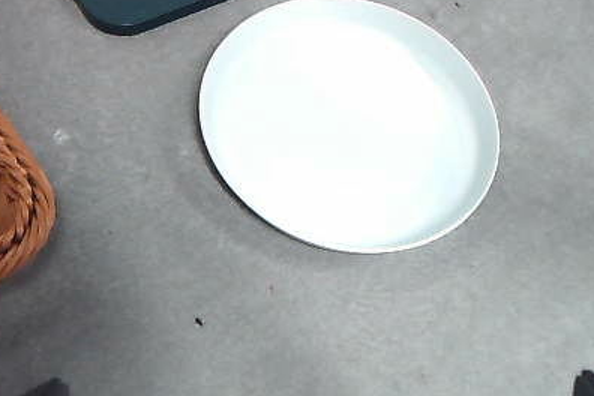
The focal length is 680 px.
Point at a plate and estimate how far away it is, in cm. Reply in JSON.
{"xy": [348, 123], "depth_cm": 43.0}
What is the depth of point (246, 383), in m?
0.352
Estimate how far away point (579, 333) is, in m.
0.399
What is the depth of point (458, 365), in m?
0.377
